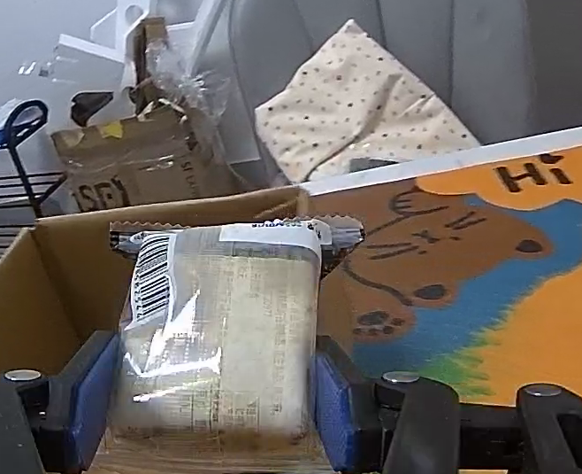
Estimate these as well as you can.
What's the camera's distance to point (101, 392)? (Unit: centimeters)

about 11.8 centimeters

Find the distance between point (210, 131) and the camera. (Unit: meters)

about 1.830 meters

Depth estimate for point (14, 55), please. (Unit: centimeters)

about 194.6 centimeters

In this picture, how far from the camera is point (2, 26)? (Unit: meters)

about 1.896 meters

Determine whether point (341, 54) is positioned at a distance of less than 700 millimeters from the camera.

no

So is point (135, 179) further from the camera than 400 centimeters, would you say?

no

